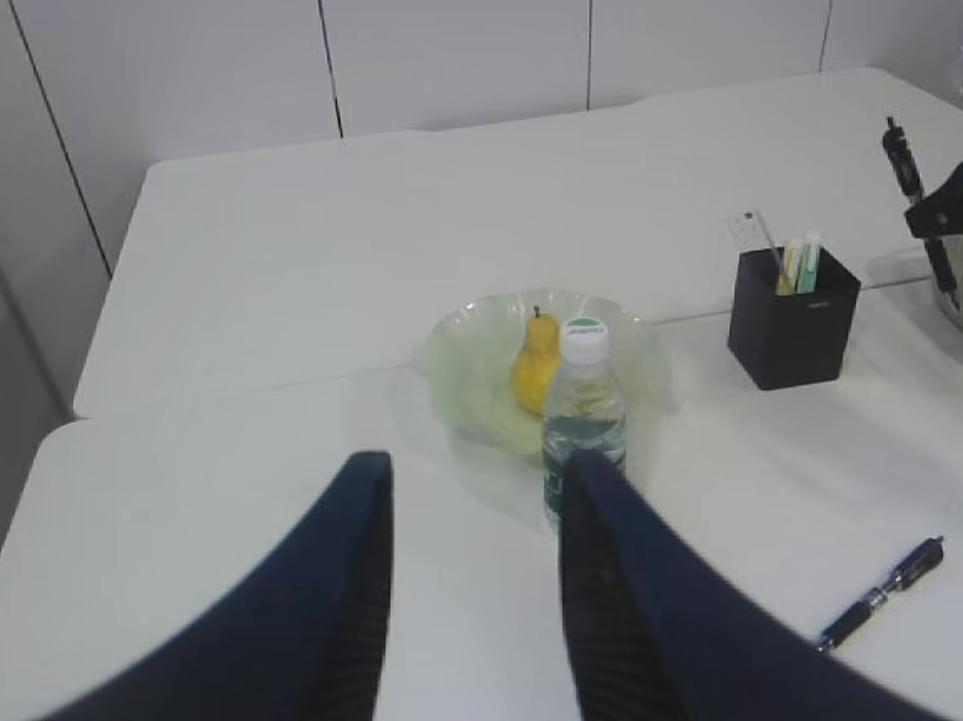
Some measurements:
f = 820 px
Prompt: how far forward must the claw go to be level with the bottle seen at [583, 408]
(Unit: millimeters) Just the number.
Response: 381

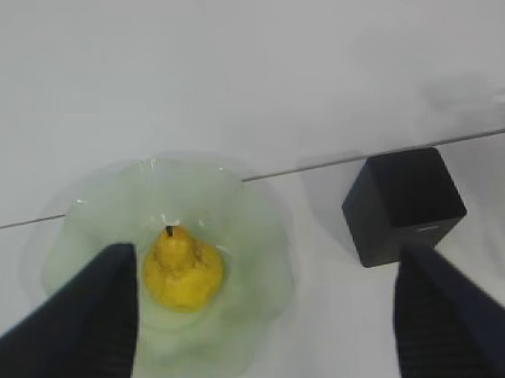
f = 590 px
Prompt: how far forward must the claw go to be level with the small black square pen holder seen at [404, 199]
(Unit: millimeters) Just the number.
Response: 380

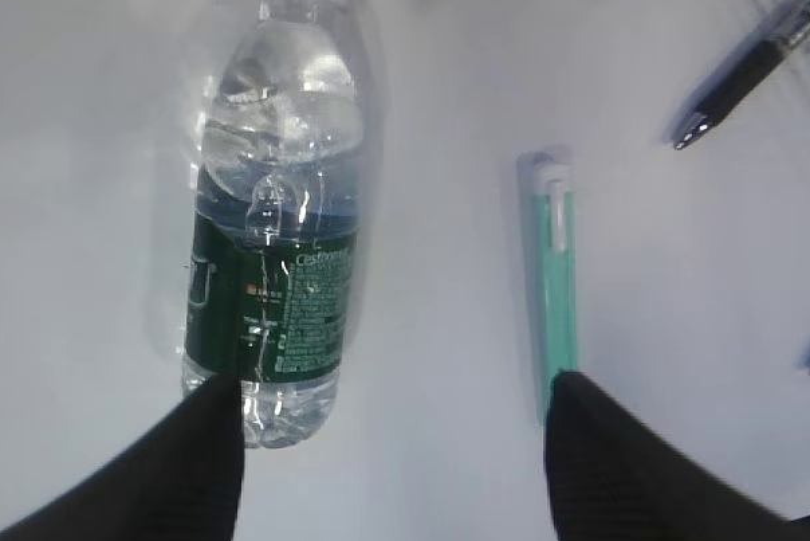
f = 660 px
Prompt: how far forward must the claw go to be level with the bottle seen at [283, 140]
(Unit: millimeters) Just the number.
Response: 117

